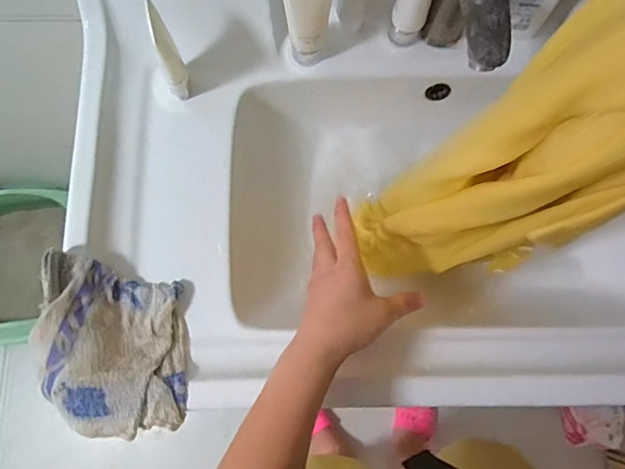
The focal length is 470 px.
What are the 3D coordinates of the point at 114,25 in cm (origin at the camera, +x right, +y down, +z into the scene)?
(-21.7, -23.0, 51.3)

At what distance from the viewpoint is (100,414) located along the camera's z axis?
0.419 meters

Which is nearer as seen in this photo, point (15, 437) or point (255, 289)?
point (255, 289)

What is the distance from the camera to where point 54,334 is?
0.431 metres

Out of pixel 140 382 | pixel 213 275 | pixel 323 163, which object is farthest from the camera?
pixel 323 163

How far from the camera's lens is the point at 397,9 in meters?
0.514

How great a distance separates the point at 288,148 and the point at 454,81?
0.219 m

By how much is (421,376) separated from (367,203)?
0.758 feet

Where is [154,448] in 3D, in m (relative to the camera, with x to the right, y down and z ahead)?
(-0.410, 0.557, 1.220)

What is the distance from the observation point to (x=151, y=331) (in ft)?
1.521

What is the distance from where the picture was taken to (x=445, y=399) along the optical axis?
445 mm

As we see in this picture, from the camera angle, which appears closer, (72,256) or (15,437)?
(72,256)

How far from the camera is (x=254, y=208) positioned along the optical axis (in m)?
0.560

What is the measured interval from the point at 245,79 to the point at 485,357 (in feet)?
1.299

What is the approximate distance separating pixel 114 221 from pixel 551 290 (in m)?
0.501

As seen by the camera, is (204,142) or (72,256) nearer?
(72,256)

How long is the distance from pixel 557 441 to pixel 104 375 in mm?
1315

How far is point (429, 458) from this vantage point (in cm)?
47.2

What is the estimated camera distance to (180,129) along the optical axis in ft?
1.732

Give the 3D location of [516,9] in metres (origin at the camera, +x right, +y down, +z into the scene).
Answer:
(0.223, -0.245, 0.513)

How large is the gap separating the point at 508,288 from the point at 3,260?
54.53 inches

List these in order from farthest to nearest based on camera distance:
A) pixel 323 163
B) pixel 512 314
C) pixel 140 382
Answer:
pixel 323 163 → pixel 512 314 → pixel 140 382

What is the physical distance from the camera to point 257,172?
0.562 metres
